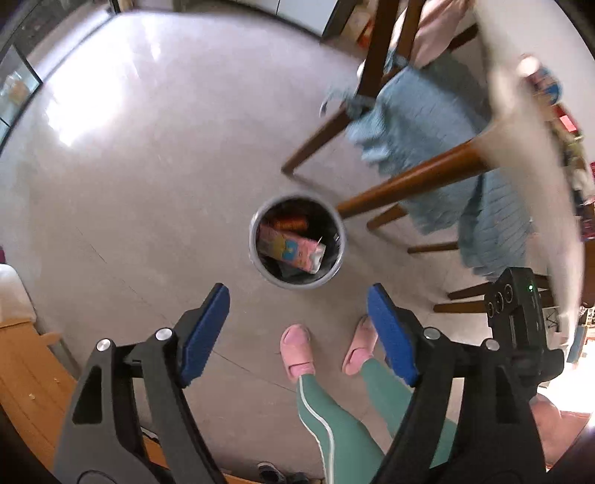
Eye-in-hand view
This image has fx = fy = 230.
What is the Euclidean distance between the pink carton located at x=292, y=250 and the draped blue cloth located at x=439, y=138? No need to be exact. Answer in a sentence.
The draped blue cloth located at x=439, y=138 lies at a distance from the pink carton located at x=292, y=250 of about 474 mm.
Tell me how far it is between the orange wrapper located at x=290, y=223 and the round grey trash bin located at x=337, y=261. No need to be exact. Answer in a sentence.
distance from the orange wrapper located at x=290, y=223 to the round grey trash bin located at x=337, y=261 is roughly 164 mm
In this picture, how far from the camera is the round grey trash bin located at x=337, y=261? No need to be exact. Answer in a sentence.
As far as I can tell, the round grey trash bin located at x=337, y=261 is 534 mm from the camera.
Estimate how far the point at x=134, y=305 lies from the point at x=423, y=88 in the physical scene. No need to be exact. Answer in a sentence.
The vector from the point at x=423, y=88 to the point at x=134, y=305 has a length of 1080 mm.
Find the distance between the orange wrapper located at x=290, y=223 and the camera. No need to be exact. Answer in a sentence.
The distance from the camera to the orange wrapper located at x=290, y=223 is 613 mm.
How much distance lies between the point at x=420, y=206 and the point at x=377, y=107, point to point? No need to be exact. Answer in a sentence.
As the crow flies, the point at x=420, y=206 to the point at x=377, y=107 is 269 mm.
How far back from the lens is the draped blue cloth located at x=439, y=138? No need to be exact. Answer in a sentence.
The camera is separated from the draped blue cloth located at x=439, y=138 by 447 mm.
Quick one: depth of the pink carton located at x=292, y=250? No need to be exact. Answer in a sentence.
From where the picture was taken, the pink carton located at x=292, y=250 is about 595 mm away.
